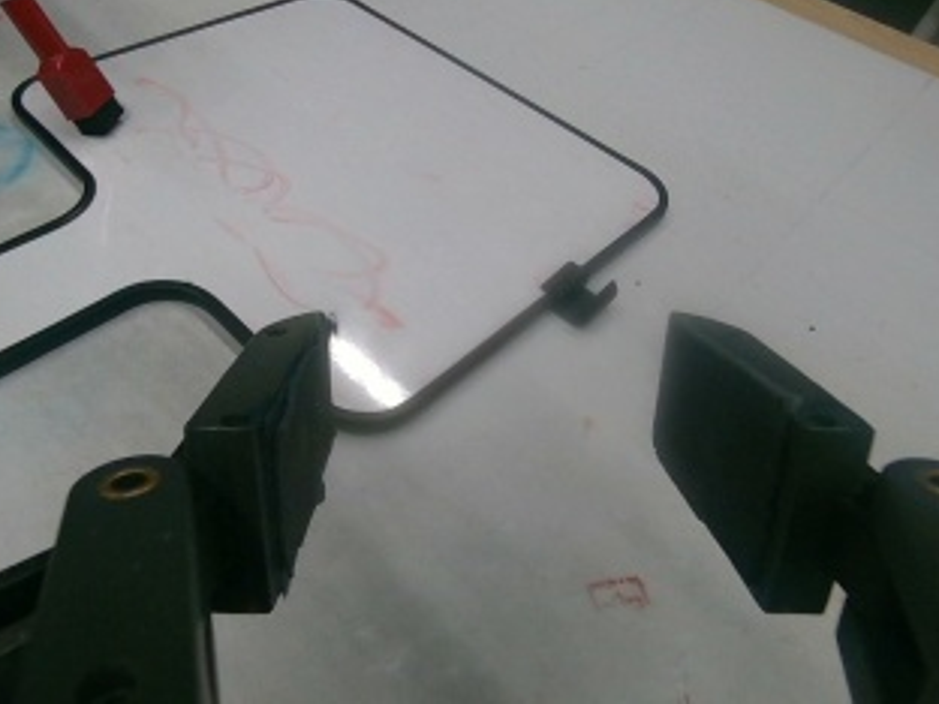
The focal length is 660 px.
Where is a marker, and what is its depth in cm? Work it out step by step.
Location: (76, 82)
Opposite edges: (40, 77), (79, 49)
Apparent size = √((79 - 40)² + (77 - 49)²) = 48 px
True size ≈ 1.6 cm
Depth = focal length × true size / apparent size = 660 × 1.6 / 48 = 22.0 cm
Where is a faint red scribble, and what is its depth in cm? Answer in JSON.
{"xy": [293, 230], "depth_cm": 21.1}
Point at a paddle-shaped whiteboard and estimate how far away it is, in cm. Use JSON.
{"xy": [323, 172], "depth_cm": 23.0}
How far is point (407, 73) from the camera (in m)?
0.278
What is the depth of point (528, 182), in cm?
24.1
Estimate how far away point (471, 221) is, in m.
0.223
